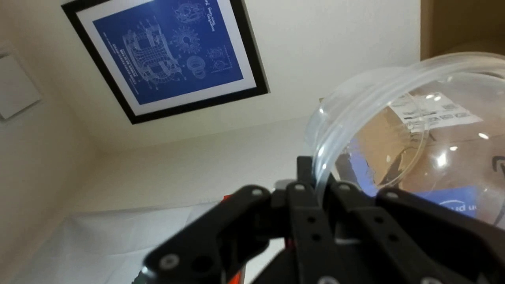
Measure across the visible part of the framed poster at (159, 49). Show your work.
True size ≈ 75.4 cm
Endpoints: (96, 64), (249, 28)
Apparent size = √((249 − 96)² + (64 − 28)²) = 157 px
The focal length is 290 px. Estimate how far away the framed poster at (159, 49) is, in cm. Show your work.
Depth = focal length × true size / apparent size = 290 × 75.4 / 157 = 139.3 cm
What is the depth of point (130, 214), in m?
1.14
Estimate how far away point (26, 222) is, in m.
1.18
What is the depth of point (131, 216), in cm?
113.3
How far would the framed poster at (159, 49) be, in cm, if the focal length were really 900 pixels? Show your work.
Depth = focal length × true size / apparent size = 900 × 75.4 / 157 = 432.2 cm
